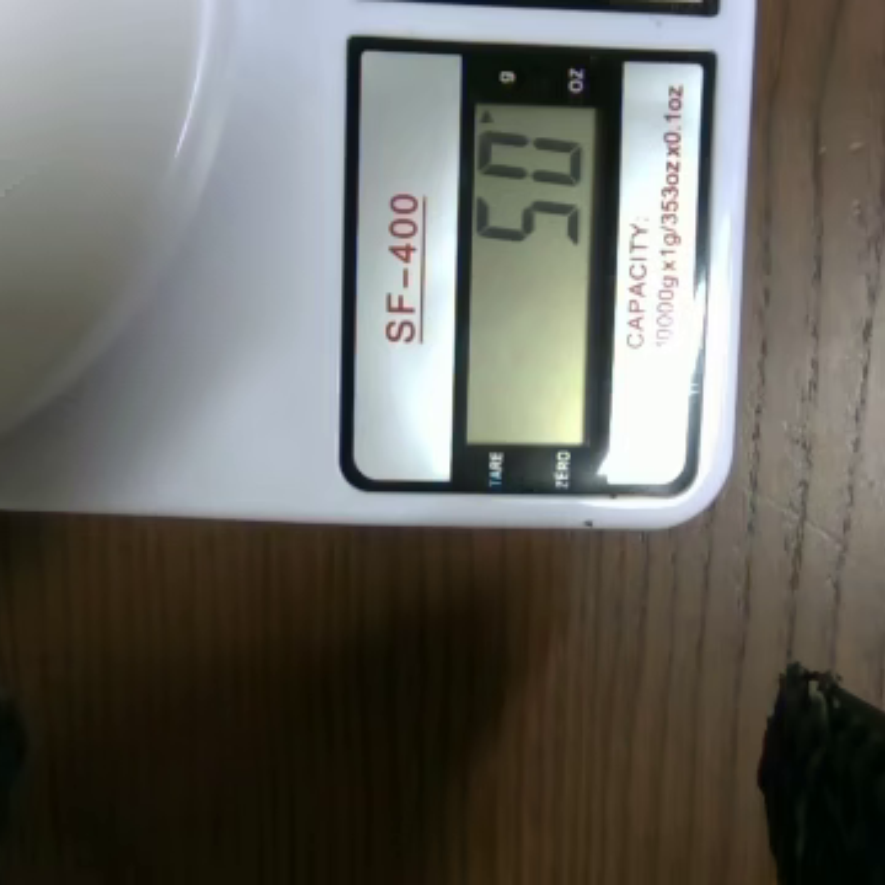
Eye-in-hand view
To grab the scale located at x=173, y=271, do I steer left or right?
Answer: left
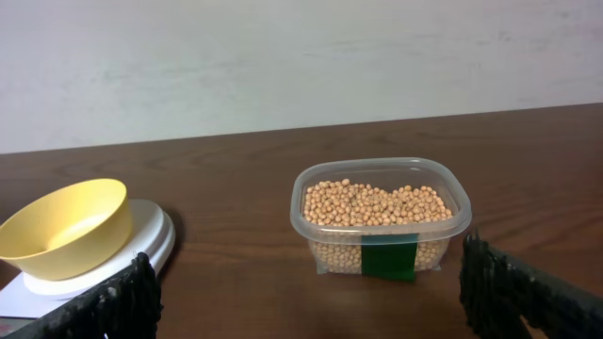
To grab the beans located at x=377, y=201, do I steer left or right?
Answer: right
